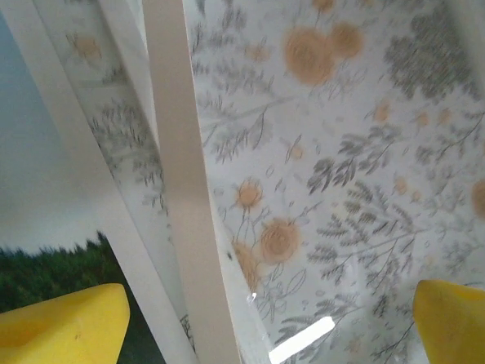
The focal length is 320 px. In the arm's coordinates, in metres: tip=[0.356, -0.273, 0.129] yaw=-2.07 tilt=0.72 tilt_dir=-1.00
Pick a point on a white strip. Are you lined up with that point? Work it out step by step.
White strip: at (318, 329)
Where the gripper would land if lowered vertically: (198, 265)
Offset right in the image ≈ 0.086 m
Offset up in the image ≈ -0.047 m
Image right, in the arm's axes = (cos(yaw), sin(yaw)) = (cos(-2.07), sin(-2.07)) = (-0.479, -0.878)
Image up, in the arm's axes = (-sin(yaw), cos(yaw)) = (0.878, -0.479)
Move = offset right * image right + offset up * image up = 0.086 * (-0.479, -0.878) + (-0.047) * (0.878, -0.479) = (-0.082, -0.053) m
Target = tip + move = (0.356, -0.273) + (-0.082, -0.053) = (0.274, -0.326) m
Length of the move = sqrt((-0.082)^2 + (-0.053)^2) = 0.098 m
Lined up (within 0.02 m)? 0.098 >= 0.02, so no
